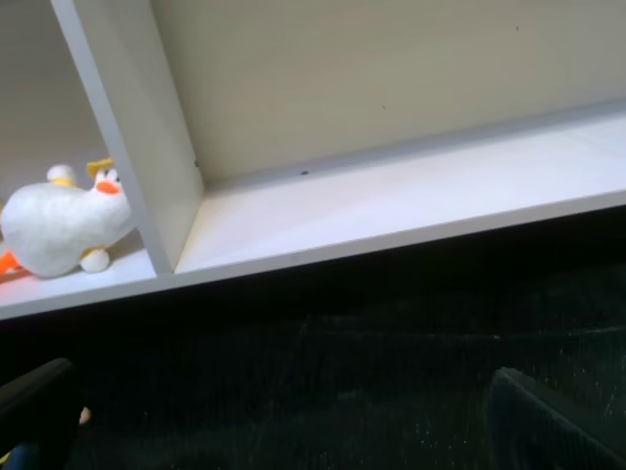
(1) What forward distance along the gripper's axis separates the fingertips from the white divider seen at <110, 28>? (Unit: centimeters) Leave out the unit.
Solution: 24.6
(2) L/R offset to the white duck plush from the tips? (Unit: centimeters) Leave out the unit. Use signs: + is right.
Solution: -17.6
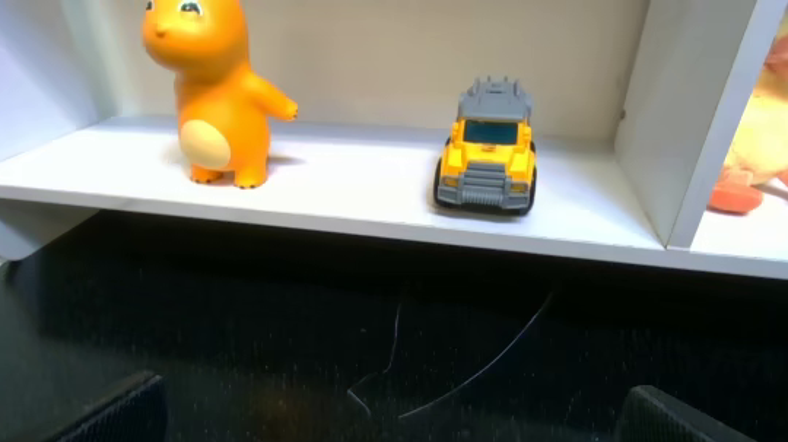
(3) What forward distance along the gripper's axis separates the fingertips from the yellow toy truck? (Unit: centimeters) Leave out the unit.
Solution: 20.8
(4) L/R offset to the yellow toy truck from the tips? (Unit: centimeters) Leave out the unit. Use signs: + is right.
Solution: 5.7
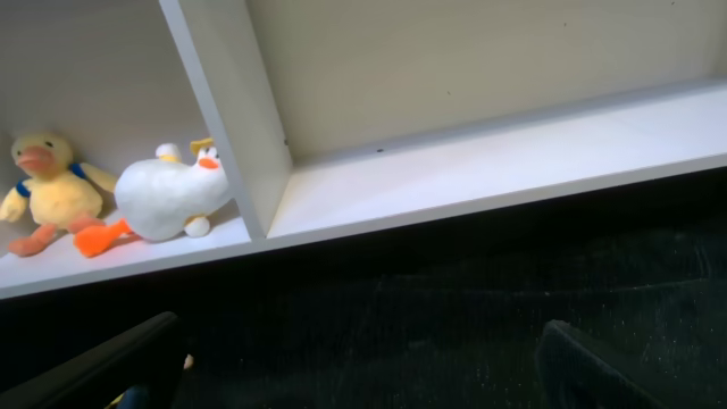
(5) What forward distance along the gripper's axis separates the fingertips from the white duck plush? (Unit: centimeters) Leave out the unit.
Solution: 22.3
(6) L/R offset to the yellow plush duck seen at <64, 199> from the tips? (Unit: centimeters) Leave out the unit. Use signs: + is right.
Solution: -33.1
